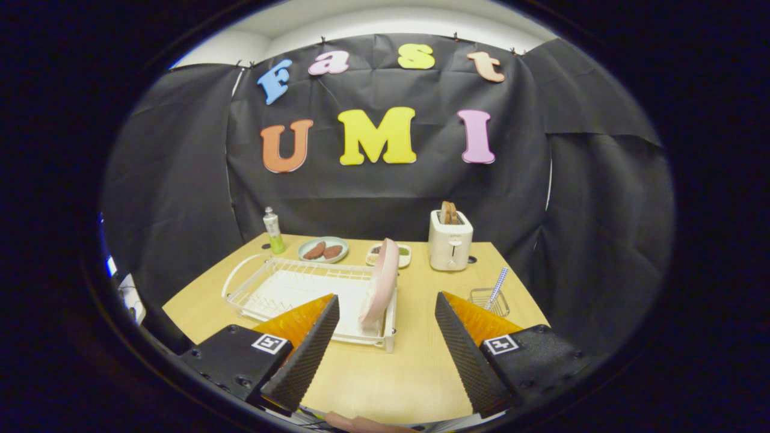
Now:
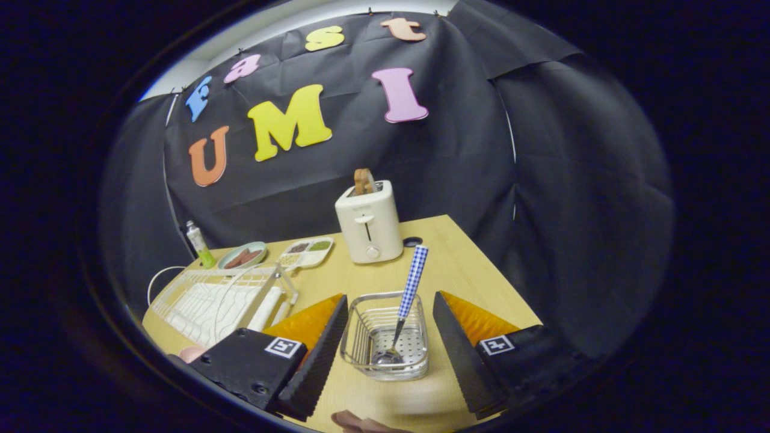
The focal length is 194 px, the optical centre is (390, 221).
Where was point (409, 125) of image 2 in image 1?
[478, 165]
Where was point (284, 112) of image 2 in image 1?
[376, 126]
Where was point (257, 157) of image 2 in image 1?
[342, 161]
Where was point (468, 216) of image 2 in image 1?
[502, 244]
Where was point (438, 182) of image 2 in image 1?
[488, 215]
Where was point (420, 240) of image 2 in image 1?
[475, 259]
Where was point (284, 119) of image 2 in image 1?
[375, 133]
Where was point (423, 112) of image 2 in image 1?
[491, 157]
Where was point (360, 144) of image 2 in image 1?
[437, 173]
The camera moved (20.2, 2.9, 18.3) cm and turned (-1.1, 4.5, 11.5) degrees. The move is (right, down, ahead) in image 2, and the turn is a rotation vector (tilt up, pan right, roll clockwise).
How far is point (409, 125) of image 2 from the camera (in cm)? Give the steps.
In image 1: (478, 165)
Lens distortion: too large to triangulate
Depth ≈ 60.9 cm
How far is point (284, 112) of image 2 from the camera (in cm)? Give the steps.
In image 1: (376, 126)
Lens distortion: too large to triangulate
Depth ≈ 55.5 cm
